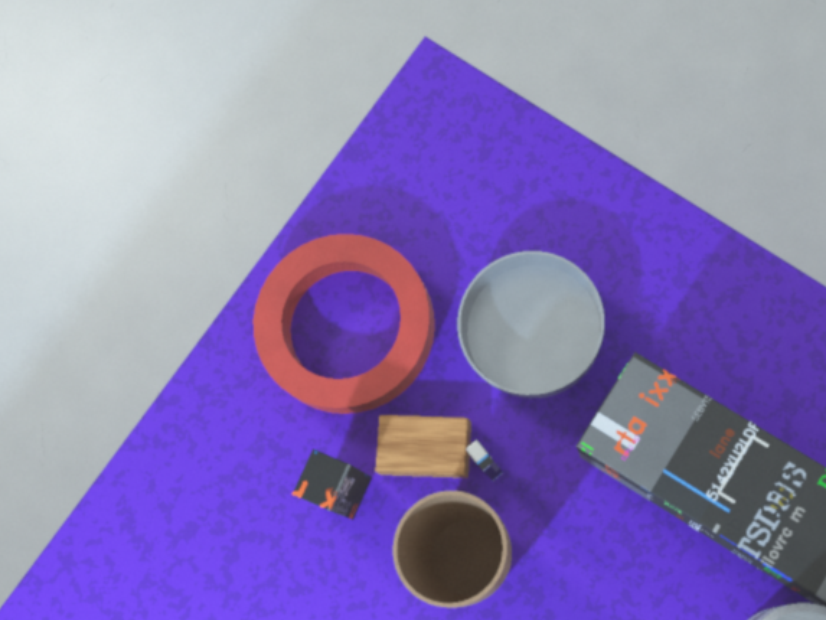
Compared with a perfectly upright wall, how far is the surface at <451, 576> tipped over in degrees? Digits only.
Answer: 90
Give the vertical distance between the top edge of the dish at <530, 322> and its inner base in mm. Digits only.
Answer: 23
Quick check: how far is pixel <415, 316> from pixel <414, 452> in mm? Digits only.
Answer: 85
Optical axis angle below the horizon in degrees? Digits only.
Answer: 74
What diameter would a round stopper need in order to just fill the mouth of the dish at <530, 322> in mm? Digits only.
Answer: 88
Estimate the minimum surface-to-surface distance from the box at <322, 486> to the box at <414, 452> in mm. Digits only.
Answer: 5
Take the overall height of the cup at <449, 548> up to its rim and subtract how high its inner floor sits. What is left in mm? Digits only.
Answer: 89
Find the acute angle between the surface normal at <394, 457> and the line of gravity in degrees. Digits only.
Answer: 0
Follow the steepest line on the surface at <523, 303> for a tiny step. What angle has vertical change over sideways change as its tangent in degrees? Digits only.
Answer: 0
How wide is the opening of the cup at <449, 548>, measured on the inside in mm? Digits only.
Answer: 59
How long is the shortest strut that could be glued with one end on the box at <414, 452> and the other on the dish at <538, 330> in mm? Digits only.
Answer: 25
